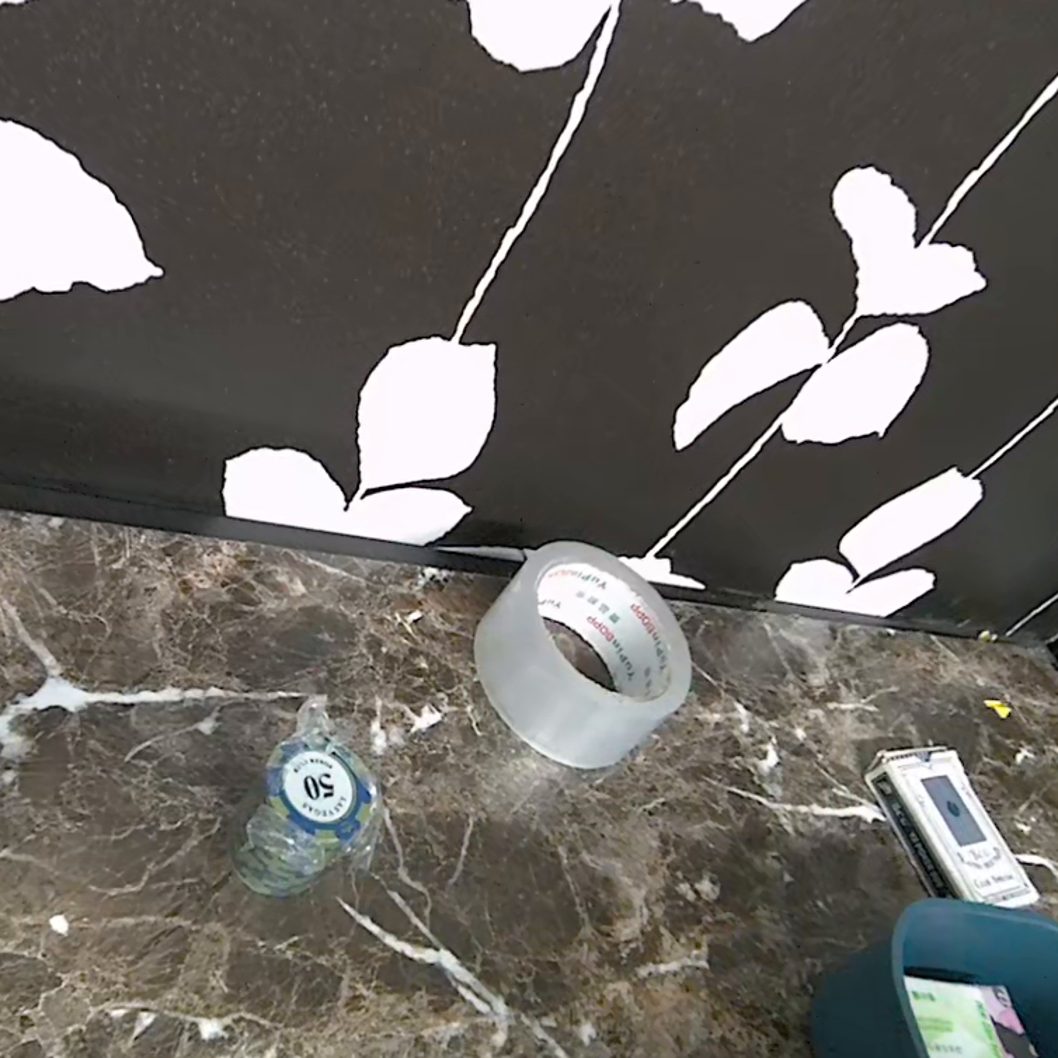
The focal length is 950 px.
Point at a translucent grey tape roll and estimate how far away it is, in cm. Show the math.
Position in the image: (580, 723)
Edges: (508, 585), (653, 730)
Size in pixels = √((653 - 508)² + (730 - 585)²) = 205 px
Real size ≈ 9.3 cm
Depth = focal length · real size / size in pixels = 950 · 9.3 / 205 = 43.1 cm
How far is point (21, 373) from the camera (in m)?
0.394
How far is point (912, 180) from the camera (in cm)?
40.9
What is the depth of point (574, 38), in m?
0.333
